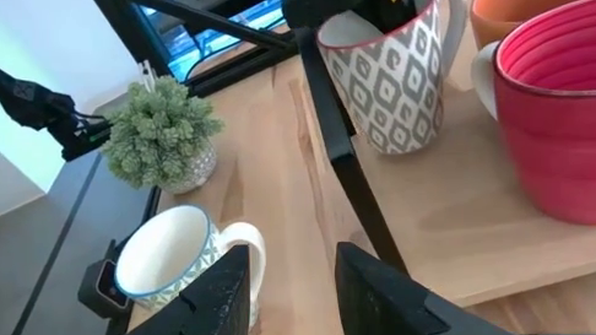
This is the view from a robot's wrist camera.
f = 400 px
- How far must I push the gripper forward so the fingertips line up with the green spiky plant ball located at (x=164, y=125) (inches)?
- 14.0 in
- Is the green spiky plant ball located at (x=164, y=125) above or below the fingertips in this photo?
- Above
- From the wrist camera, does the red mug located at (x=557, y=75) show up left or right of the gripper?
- Right
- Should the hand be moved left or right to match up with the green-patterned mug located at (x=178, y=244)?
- Left
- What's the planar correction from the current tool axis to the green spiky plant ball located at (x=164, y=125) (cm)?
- 11.3 cm left, 3.3 cm down
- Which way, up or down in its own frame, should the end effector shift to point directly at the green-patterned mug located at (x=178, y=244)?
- Down
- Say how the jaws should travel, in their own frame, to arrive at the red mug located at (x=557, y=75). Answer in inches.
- 6.5 in right, 1.5 in up, 5.7 in forward
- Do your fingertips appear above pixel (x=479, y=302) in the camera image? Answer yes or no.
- Yes
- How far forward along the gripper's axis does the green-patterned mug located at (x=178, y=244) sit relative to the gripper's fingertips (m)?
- 0.204 m
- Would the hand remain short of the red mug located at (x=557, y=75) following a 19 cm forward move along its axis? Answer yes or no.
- No
